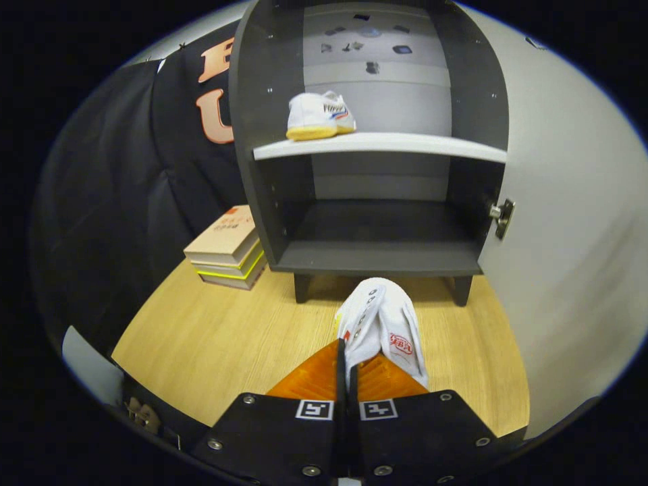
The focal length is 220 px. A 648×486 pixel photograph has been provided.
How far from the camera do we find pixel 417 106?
0.370 meters

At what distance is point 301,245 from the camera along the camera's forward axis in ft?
1.247

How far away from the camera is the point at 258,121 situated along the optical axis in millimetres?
244

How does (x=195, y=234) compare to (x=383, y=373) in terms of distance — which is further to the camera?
(x=195, y=234)

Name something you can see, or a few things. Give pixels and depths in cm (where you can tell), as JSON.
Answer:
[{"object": "metal hinge", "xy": [501, 217], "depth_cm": 20.0}, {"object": "wooden floor", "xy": [222, 338], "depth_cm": 34.3}, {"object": "dark grey shoe cabinet", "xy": [377, 256], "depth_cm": 32.6}, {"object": "yellow sole", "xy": [311, 133], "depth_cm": 24.1}, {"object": "white shoe", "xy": [381, 324]}]

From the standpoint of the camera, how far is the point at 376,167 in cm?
48.5

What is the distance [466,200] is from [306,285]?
0.359 meters

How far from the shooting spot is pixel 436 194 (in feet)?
1.592

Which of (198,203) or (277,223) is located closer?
(277,223)

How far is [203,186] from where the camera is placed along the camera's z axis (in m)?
0.816

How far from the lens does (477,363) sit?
0.223m

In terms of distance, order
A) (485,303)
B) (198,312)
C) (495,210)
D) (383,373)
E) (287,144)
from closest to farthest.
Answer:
(383,373) → (495,210) → (287,144) → (485,303) → (198,312)

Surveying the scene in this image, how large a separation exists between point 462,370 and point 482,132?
0.435 meters

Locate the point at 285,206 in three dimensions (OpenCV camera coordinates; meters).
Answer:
(-0.067, -0.073, 0.376)

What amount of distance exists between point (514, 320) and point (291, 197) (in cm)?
41.0

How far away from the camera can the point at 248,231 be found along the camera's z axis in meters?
0.471

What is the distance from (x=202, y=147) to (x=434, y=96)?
2.628 ft

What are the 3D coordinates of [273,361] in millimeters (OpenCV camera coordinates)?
(-84, 212, 296)
